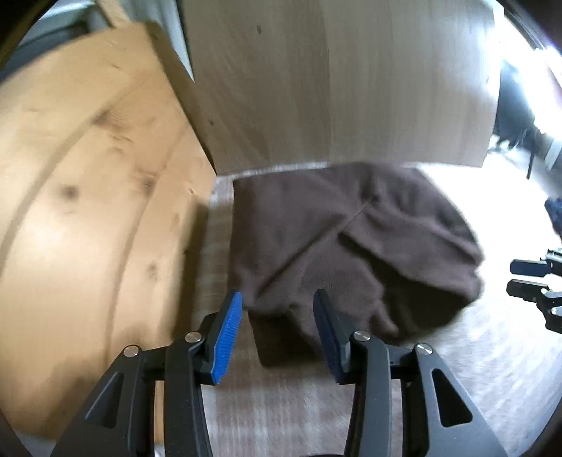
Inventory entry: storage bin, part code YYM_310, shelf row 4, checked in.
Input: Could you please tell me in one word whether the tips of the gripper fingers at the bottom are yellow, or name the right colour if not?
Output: Blue
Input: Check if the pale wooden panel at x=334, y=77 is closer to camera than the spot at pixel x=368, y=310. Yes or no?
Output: no
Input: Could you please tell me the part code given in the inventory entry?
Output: The part code in the entry is YYM_310.
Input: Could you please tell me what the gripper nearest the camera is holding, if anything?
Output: The gripper does not appear to be holding anything, as its fingers are open.
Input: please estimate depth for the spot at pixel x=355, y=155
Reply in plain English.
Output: From the look of it, the spot at pixel x=355, y=155 is 32.7 centimeters from the camera.
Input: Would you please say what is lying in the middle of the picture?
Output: A folded dark brown cloth
